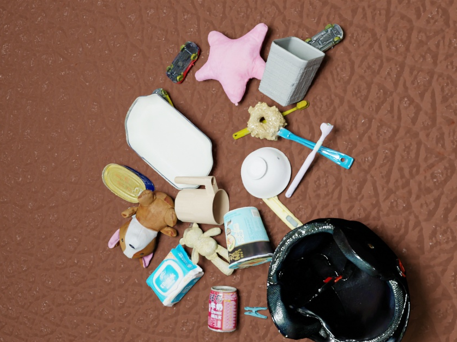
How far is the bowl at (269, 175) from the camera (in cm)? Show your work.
Endpoints: (266, 146), (266, 198)
Physical size ≈ 11.4 cm
Size in pixels = 198 - 146 = 52 px
Focal length ≈ 500 px
Depth = focal length × physical size / size in pixels = 500 × 11.4 / 52 = 109.6 cm
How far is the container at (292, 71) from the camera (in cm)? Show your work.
Endpoints: (303, 40), (273, 100)
Physical size ≈ 14.2 cm
Size in pixels = √((303 - 273)² + (100 - 40)²) = 67 px
Depth = focal length × physical size / size in pixels = 500 × 14.2 / 67 = 106.0 cm
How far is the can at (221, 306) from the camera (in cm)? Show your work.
Endpoints: (224, 285), (221, 332)
Physical size ≈ 10.8 cm
Size in pixels = √((224 - 221)² + (332 - 285)²) = 47 px
Depth = focal length × physical size / size in pixels = 500 × 10.8 / 47 = 114.9 cm
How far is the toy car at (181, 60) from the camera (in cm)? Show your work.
Endpoints: (195, 43), (171, 80)
Physical size ≈ 10.9 cm
Size in pixels = √((195 - 171)² + (80 - 43)²) = 44 px
Depth = focal length × physical size / size in pixels = 500 × 10.9 / 44 = 123.9 cm
